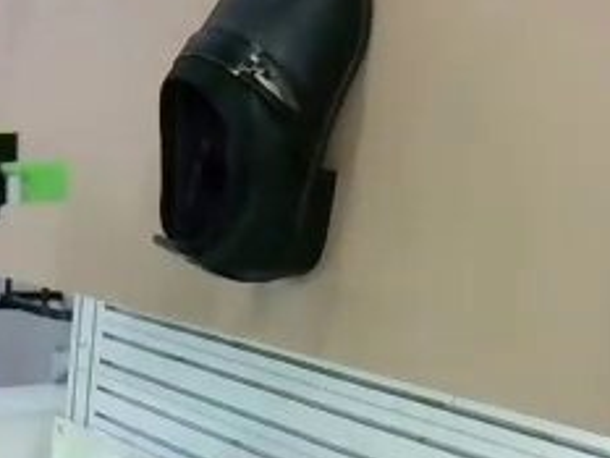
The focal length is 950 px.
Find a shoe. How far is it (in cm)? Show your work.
Location: (255, 90)
Edges: (184, 50), (348, 84)
Apparent size = √((348 - 184)² + (84 - 50)²) = 167 px
Real size ≈ 10.0 cm
Distance = focal length · real size / apparent size = 950 · 10.0 / 167 = 56.9 cm
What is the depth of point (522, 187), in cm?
49.0
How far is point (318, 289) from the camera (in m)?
0.60
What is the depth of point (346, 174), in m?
0.58
